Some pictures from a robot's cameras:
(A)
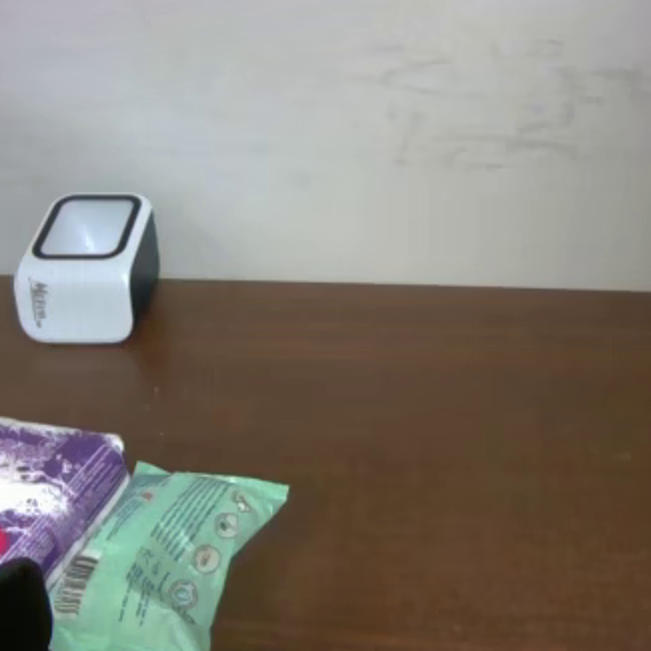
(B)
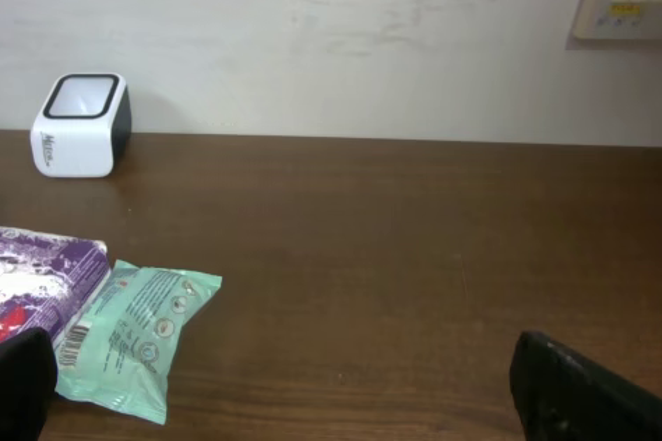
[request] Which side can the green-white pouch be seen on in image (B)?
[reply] Left.
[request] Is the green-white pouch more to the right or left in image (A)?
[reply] Left.
